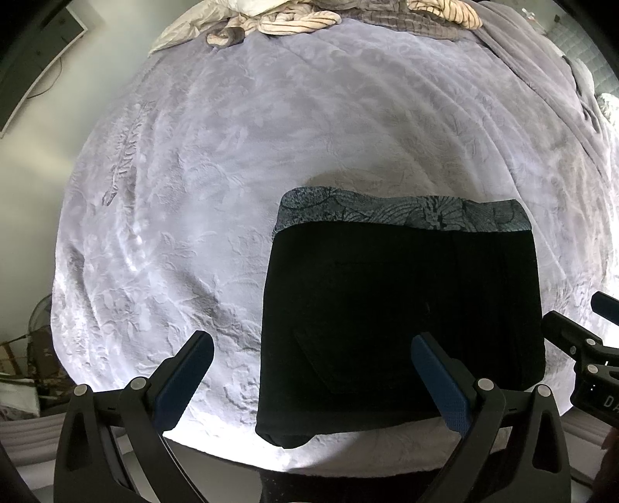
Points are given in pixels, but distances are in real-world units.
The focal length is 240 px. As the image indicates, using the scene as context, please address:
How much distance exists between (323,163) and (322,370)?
21.0cm

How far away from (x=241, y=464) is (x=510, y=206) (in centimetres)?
40.5

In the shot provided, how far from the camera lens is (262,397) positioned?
154mm

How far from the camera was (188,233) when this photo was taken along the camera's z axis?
0.813 feet

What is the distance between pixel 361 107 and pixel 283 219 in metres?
0.20

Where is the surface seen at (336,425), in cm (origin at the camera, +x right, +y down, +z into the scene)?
(1.9, 11.3, 13.9)

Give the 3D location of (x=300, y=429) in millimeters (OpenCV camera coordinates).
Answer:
(-6, 118, 141)

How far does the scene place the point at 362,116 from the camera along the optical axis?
0.847ft

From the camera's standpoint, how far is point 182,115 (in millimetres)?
282

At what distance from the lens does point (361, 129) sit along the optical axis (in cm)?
25.5

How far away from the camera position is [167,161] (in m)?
0.27

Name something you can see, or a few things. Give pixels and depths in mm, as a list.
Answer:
- pants [402, 321]: 159 mm
- bed [240, 163]: 258 mm

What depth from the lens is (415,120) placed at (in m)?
0.25

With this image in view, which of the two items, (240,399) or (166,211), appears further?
(166,211)

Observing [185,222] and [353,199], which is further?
[185,222]

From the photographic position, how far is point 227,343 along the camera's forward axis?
213 mm

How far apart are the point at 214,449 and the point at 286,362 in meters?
0.17
